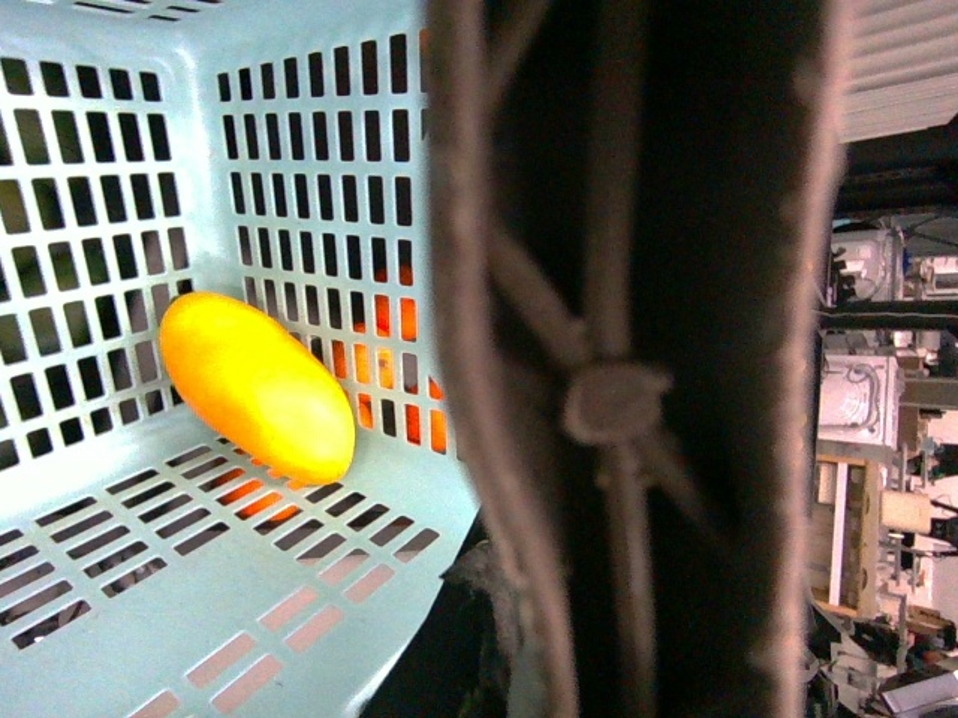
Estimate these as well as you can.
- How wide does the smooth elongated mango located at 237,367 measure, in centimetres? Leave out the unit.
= 6
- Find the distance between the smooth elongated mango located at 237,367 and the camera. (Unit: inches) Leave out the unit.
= 11
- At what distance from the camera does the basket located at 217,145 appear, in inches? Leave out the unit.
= 12
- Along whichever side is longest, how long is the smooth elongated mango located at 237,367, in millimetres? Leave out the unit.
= 119
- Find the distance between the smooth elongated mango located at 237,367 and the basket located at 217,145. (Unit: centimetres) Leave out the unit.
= 11
